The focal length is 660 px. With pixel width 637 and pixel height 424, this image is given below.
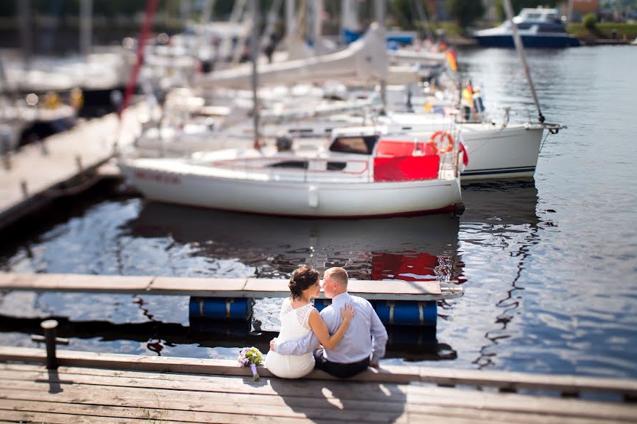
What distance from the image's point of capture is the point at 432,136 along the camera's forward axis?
13.9 metres

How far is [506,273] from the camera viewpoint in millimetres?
10344

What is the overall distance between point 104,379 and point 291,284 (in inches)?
90.6

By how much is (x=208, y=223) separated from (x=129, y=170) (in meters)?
3.26

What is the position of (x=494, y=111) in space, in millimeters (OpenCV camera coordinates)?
(3320, -1902, 12461)

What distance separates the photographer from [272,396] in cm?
620

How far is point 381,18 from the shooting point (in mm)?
16719

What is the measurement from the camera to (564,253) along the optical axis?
9800mm

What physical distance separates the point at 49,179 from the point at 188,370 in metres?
15.5

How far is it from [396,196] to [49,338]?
9224 mm

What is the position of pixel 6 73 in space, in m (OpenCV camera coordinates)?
(-20.85, -9.25, 44.05)

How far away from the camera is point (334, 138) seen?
15771 mm

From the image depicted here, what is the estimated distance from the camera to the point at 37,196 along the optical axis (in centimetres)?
1890

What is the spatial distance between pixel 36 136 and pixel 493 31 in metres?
24.2

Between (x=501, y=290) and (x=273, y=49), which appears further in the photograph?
(x=273, y=49)

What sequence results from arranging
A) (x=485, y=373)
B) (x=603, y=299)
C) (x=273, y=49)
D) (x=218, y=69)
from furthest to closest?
1. (x=273, y=49)
2. (x=218, y=69)
3. (x=603, y=299)
4. (x=485, y=373)

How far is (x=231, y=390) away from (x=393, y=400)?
1.58 m

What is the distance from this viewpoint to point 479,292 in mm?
10162

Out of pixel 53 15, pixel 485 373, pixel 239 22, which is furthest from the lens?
pixel 53 15

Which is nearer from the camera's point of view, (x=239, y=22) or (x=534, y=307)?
(x=534, y=307)

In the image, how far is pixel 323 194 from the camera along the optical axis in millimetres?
15330

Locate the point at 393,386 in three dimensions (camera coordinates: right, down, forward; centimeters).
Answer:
(72, 165, 625)
